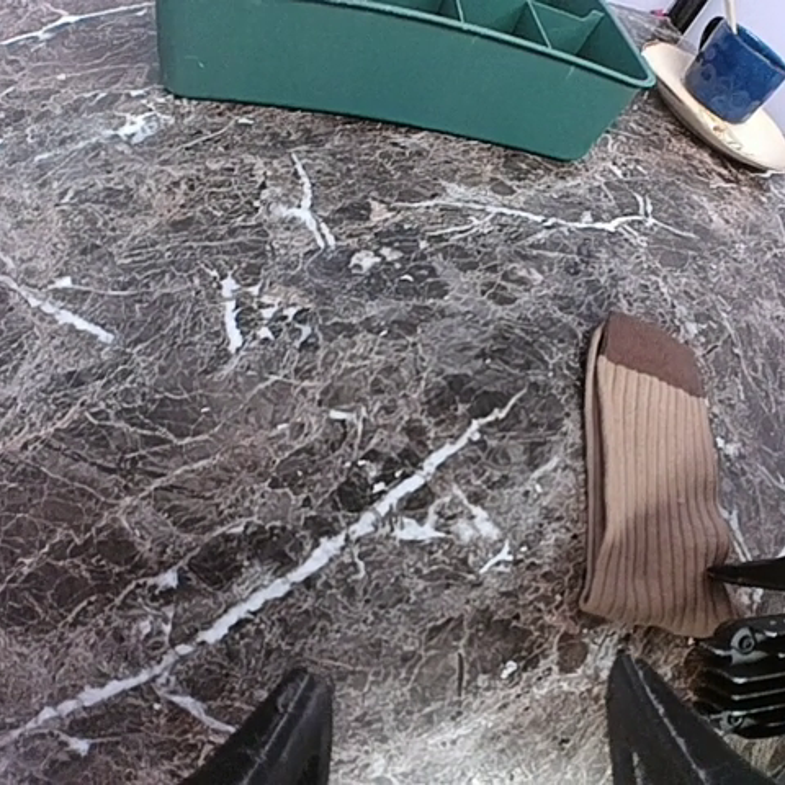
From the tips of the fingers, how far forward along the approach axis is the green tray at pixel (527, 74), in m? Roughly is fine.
Close to 0.27 m.
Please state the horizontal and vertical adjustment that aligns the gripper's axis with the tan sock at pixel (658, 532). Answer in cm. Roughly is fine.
The gripper should go 9 cm right and 7 cm down.
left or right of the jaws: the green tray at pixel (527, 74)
Going by the photo, right.
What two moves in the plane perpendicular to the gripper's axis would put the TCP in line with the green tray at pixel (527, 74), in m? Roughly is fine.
Move 0.04 m right and 0.14 m up.
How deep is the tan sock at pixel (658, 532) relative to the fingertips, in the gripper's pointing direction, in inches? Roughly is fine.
5 in forward.
